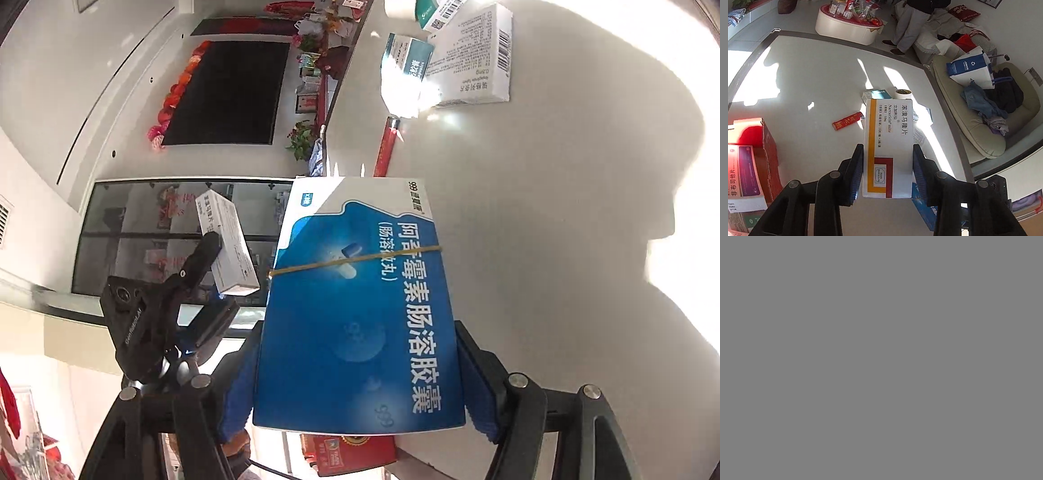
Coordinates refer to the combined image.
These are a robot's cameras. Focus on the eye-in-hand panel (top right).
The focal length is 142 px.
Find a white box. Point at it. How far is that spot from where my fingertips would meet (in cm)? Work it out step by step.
Where the fingertips would meet: at (886, 147), depth ≈ 13.1 cm
White box: at (888, 147), depth ≈ 11.4 cm
Forward = object depth − fingertip depth = 11.4 − 13.1 = -1.7 cm
Right of the fingertips ≈ 0.1 cm
Down from the fingertips ≈ -0.4 cm
Distance = √(forward² + right² + down²) = √((-1.7)² + 0.1² + (-0.4)²) = 1.7 cm
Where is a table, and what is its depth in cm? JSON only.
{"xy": [816, 81], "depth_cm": 32.7}
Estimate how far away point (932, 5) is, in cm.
123.2
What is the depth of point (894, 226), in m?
0.21
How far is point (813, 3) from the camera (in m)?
2.02
